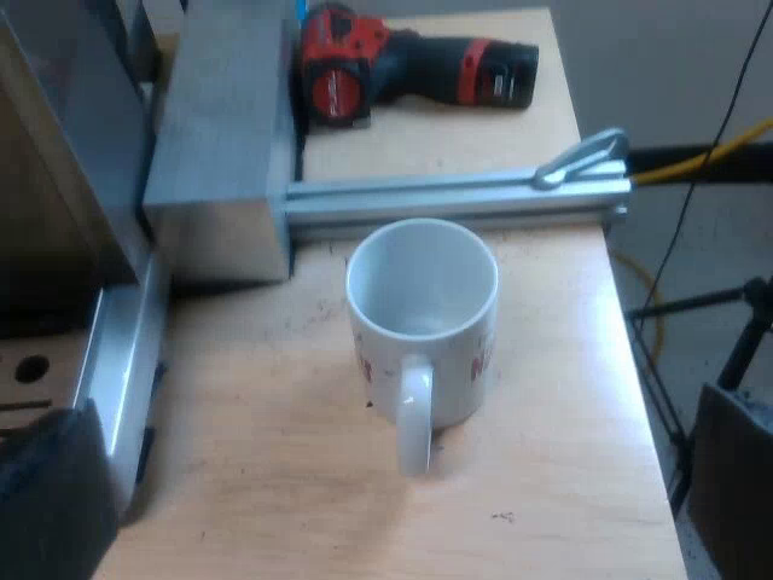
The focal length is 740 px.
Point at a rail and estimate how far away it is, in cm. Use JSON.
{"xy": [459, 193], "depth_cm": 51.3}
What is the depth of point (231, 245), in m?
0.479
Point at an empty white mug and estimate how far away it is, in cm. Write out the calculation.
Position in the image: (423, 314)
Endpoints: (411, 219), (447, 428)
Size in pixels = √((447 − 411)² + (428 − 219)²) = 212 px
True size ≈ 12.5 cm
Distance from the camera = focal length × true size ÷ size in pixels = 740 × 12.5 ÷ 212 = 43.6 cm
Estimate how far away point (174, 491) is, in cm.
42.5
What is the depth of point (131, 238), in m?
0.439
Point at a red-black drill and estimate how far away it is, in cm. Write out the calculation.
Position in the image: (411, 67)
Endpoints: (299, 59), (533, 94)
Size in pixels = √((533 − 299)² + (94 − 59)²) = 237 px
True size ≈ 18.6 cm
Distance from the camera = focal length × true size ÷ size in pixels = 740 × 18.6 ÷ 237 = 58.1 cm
